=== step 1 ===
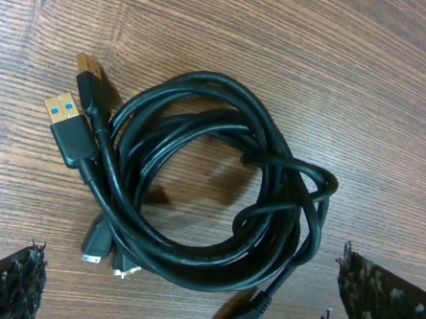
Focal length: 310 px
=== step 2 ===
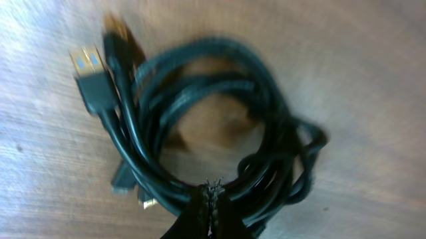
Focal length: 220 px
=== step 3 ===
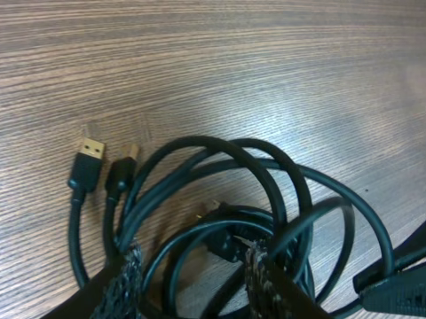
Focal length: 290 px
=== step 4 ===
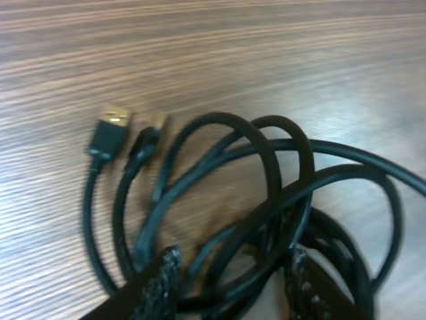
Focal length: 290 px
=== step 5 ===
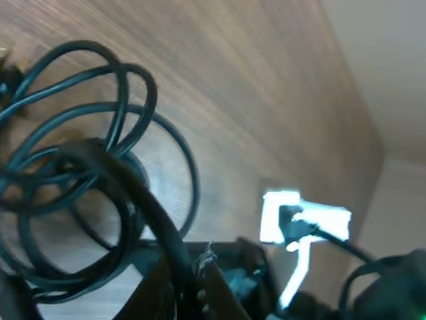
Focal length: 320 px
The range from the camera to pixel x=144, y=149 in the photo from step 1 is 0.16 m.
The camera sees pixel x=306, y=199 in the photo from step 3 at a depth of 0.14 m.
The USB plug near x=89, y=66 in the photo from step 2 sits 0.10 m from the camera.
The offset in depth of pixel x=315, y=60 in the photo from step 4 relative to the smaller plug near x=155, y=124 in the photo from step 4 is 0.04 m.
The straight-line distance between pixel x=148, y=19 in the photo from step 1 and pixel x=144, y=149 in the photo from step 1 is 0.07 m.
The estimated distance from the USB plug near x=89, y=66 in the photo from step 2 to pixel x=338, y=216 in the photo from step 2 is 0.26 m.
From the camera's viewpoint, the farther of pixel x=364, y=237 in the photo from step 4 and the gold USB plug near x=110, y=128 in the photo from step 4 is pixel x=364, y=237 in the photo from step 4.
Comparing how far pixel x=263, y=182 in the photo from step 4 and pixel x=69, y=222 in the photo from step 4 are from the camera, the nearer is pixel x=69, y=222 in the photo from step 4.
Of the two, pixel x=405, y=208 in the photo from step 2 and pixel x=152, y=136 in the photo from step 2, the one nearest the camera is pixel x=152, y=136 in the photo from step 2.
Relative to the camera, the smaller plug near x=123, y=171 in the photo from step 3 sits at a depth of 0.16 m.
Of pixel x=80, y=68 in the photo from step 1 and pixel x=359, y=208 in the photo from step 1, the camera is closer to pixel x=80, y=68 in the photo from step 1.
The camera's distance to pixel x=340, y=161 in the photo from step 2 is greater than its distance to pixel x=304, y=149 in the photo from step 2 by 0.07 m.
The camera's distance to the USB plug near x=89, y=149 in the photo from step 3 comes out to 0.17 m.
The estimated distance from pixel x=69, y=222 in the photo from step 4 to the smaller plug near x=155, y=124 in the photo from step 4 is 0.07 m.
